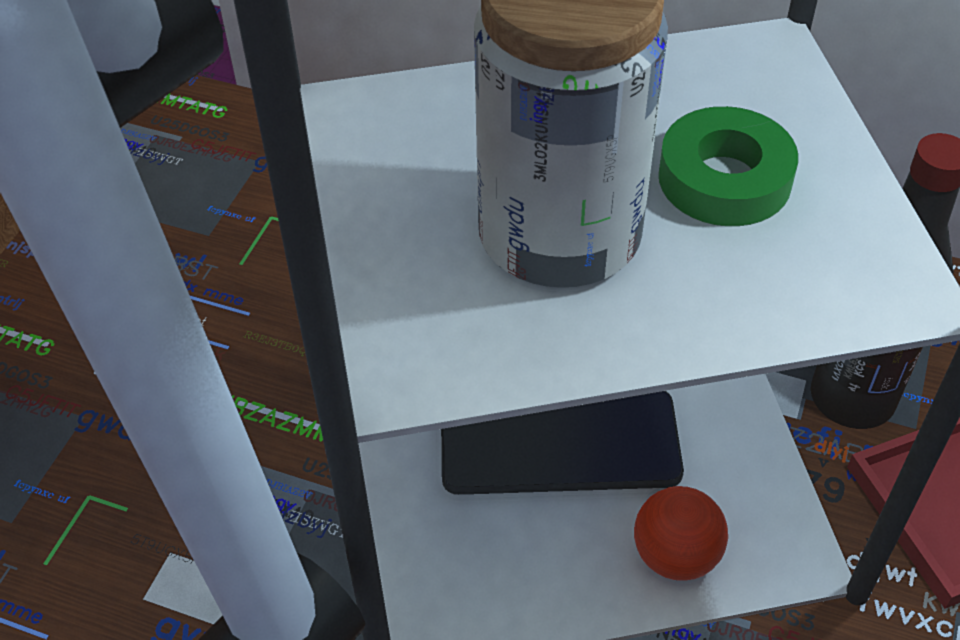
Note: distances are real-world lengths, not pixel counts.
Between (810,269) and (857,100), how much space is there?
51.2 cm

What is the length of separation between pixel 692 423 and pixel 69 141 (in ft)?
1.877

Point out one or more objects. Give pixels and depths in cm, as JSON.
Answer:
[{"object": "phone", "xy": [567, 449], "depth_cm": 82.5}]

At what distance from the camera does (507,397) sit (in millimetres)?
544

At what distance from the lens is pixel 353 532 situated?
579 mm

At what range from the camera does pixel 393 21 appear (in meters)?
1.164

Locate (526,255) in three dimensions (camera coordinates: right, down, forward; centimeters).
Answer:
(2.1, -3.0, 56.5)

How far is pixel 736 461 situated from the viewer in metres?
0.827

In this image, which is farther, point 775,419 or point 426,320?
point 775,419

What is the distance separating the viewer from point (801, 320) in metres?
0.570

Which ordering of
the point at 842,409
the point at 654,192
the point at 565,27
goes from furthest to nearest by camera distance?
the point at 842,409
the point at 654,192
the point at 565,27

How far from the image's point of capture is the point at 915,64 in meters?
1.001

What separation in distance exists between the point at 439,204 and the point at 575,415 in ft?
0.879

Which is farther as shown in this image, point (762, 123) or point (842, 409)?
point (842, 409)

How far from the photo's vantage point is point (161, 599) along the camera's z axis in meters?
0.774

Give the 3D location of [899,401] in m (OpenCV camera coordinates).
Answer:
(0.290, 0.056, 0.850)

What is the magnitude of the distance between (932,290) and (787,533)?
10.26 inches

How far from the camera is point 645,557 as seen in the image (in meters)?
0.750
